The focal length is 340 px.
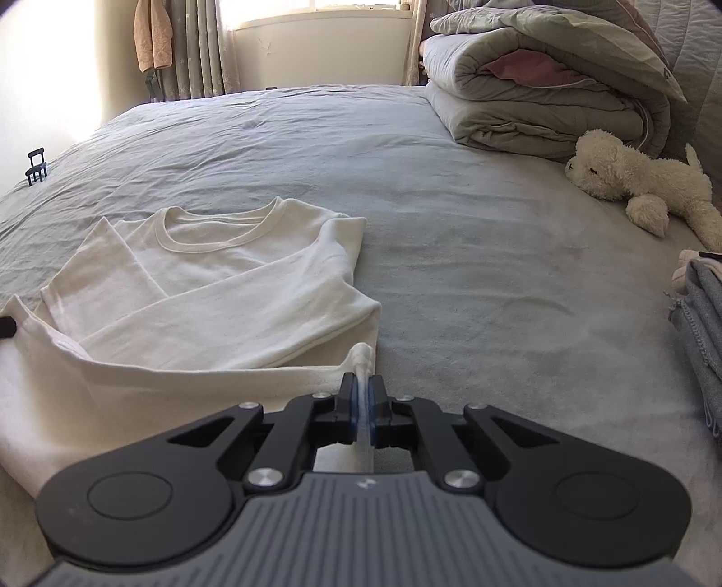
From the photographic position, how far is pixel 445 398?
0.625 feet

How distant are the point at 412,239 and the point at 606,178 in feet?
1.167

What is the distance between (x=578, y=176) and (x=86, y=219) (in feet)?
2.556

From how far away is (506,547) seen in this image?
0.037m

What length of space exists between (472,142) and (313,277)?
483mm

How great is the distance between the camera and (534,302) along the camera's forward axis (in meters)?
0.254

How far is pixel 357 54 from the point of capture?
190.1cm

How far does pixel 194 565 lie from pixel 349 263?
224mm

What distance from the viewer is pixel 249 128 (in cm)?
66.5

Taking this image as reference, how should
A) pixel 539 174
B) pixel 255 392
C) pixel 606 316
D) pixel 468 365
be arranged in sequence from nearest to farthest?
pixel 255 392 < pixel 468 365 < pixel 606 316 < pixel 539 174

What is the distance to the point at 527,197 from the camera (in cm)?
39.2

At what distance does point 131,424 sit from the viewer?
0.134 m

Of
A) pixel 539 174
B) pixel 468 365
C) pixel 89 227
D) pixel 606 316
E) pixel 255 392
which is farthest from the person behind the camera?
pixel 539 174

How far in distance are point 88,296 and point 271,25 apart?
2.526 metres

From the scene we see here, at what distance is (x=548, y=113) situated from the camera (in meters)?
0.491

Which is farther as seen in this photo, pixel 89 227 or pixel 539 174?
pixel 539 174

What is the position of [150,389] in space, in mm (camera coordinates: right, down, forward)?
(-102, 43, 133)

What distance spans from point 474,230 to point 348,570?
1.094 feet

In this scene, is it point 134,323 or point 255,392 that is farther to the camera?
point 134,323

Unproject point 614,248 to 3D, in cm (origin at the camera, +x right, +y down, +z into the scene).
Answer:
(29.7, -6.1, 31.3)

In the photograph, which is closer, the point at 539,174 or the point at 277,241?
the point at 277,241

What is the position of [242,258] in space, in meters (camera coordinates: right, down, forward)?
(-0.107, -0.036, 0.282)

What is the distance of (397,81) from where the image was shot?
200.5 centimetres
